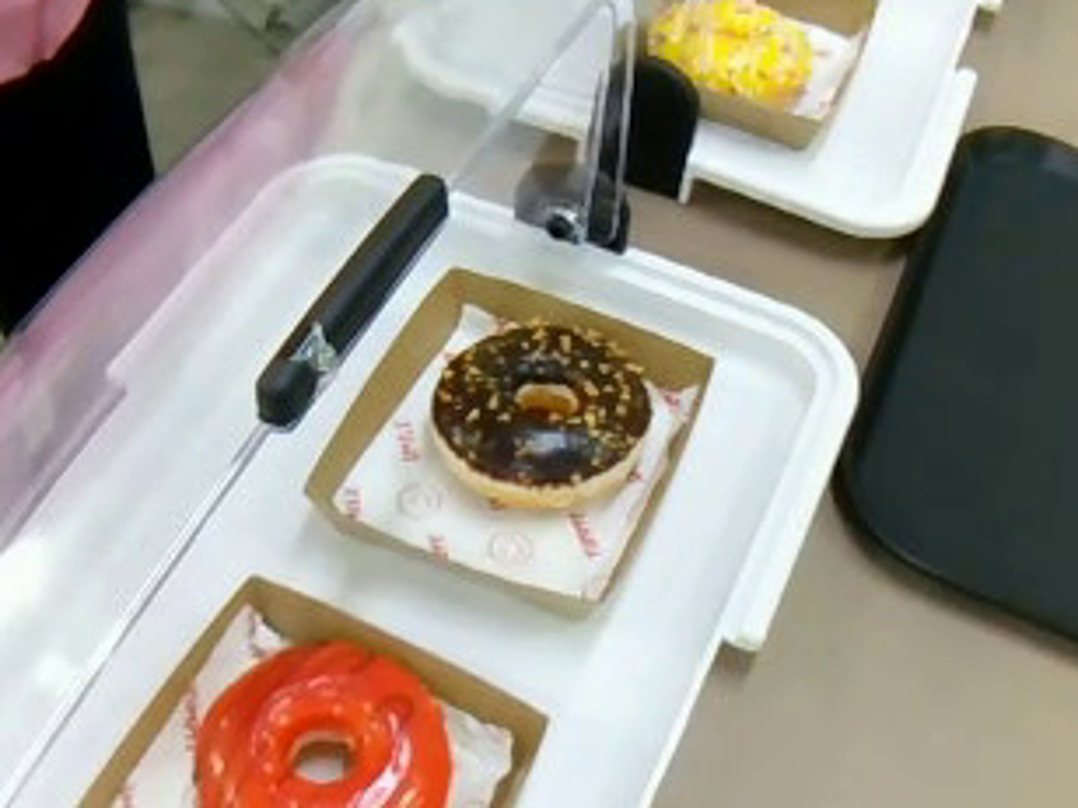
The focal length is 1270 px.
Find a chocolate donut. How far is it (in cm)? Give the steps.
Pixel: (537, 407)
Edge pixels: (432, 416), (649, 416)
Size in pixels = 649 - 432 = 217 px
Actual size ~ 9.2 cm
Distance from the camera = focal length * actual size / size in pixels = 1270 * 9.2 / 217 = 53.8 cm
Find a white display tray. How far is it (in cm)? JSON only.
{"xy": [869, 176], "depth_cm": 66.4}
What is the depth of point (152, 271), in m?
0.37
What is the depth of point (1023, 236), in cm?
66.1
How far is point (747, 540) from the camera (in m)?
0.54
